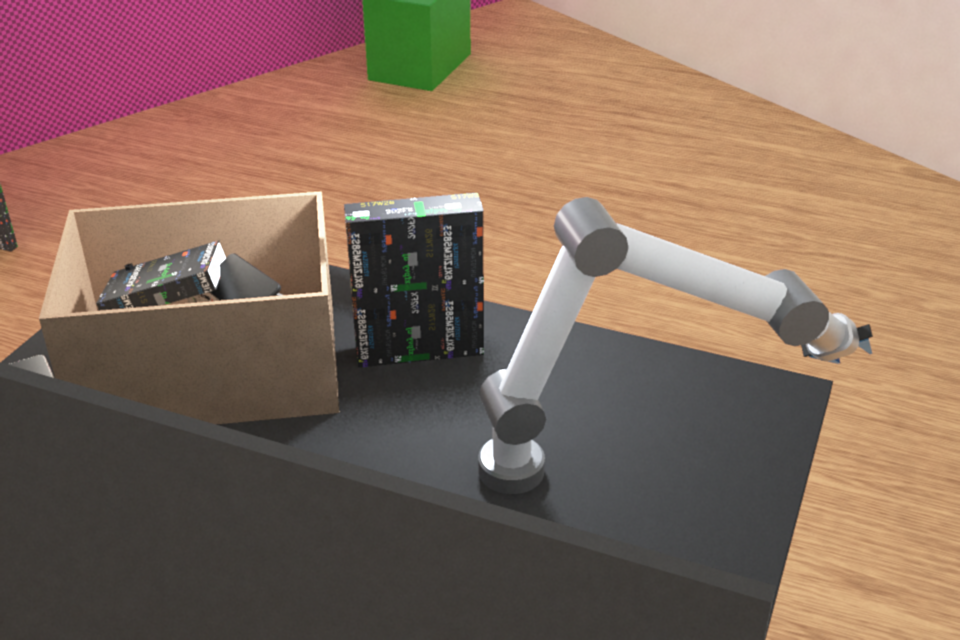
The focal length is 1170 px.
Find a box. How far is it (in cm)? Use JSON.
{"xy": [416, 278], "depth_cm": 181.2}
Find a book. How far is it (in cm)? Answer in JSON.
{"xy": [164, 279], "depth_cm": 176.4}
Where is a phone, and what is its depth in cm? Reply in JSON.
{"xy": [243, 281], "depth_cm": 176.7}
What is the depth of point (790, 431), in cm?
176.4
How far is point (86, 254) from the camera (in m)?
1.914
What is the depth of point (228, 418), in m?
1.780
